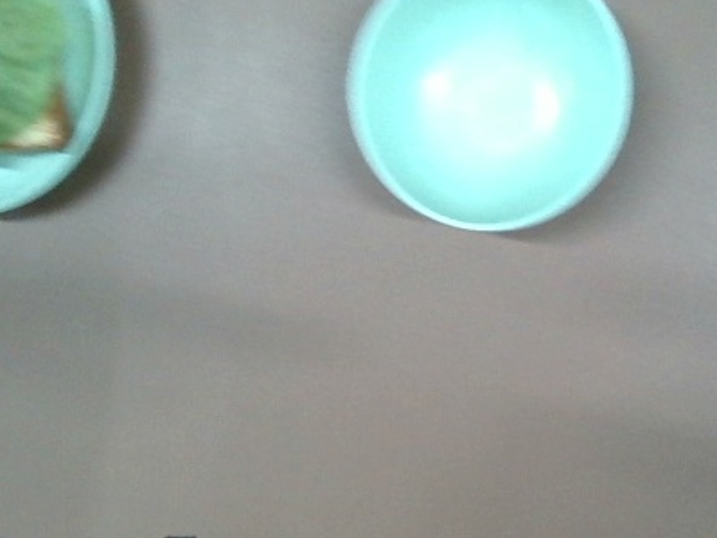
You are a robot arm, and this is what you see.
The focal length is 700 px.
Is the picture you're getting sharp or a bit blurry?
A bit blurry.
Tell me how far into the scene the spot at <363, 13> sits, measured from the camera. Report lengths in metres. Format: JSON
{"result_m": 0.409}
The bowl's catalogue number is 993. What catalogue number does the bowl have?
The bowl's catalogue number is 993.
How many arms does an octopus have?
Eight.
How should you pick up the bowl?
Grip it gently by the rim with one finger inside and one outside, and keep it level as you lift.
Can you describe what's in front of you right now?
I'm looking down at a plain greyish surface with an empty turquoise bowl near the top. At the upper left, part of a turquoise plate is in view, holding something leafy and green on what looks like bread. Most of the rest of the surface is clear.
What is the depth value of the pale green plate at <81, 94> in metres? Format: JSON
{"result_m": 0.430}
